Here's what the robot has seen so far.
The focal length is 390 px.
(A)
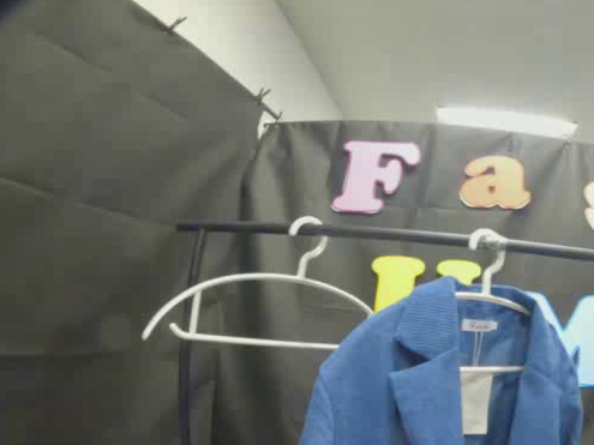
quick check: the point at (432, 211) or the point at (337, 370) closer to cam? The point at (337, 370).
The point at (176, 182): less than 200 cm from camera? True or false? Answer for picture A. True.
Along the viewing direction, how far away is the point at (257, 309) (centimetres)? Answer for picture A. 121 cm.
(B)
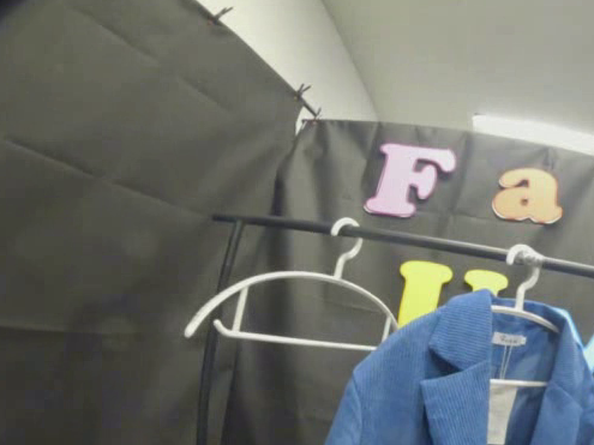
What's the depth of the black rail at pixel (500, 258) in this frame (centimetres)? 45 cm.
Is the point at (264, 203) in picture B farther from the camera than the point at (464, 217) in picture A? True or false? True.
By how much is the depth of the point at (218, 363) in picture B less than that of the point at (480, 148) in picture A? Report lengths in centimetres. 23 cm.
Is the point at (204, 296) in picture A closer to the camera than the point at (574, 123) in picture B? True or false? True.
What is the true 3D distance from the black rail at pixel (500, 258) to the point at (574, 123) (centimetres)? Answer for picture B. 314 cm.
